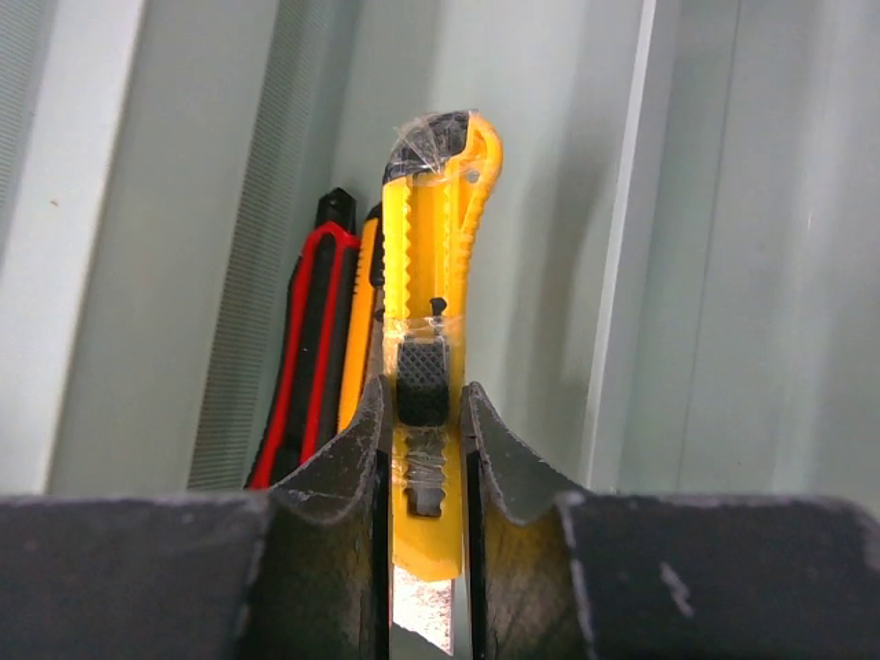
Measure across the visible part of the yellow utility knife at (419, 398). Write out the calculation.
True span: about 12.1 cm
Opposite edges: (403, 567), (448, 113)
Span in pixels = sqrt((448 - 403)^2 + (567 - 113)^2) = 456 px
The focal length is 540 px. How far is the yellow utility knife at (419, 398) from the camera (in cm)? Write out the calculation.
Depth = focal length * true span / span in pixels = 540 * 12.1 / 456 = 14.3 cm
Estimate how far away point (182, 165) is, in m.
0.161
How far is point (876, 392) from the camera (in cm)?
23.8
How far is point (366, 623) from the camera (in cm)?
6.7
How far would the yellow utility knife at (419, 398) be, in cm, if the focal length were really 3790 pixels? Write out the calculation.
Depth = focal length * true span / span in pixels = 3790 * 12.1 / 456 = 100.6 cm
